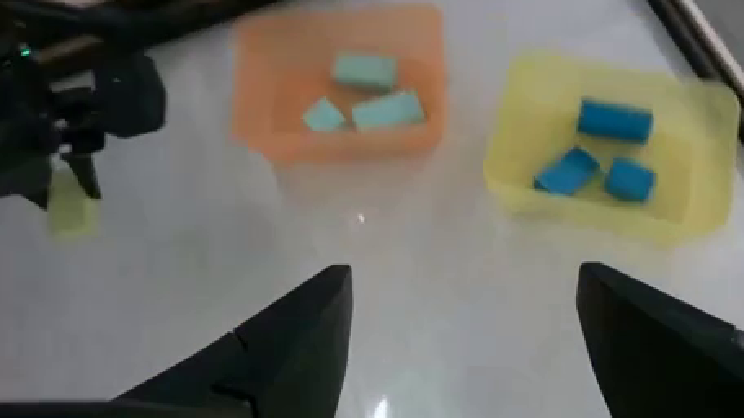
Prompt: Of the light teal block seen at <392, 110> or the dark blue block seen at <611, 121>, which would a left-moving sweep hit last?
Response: the light teal block

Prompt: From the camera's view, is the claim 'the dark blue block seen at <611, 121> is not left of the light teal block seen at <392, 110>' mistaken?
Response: no

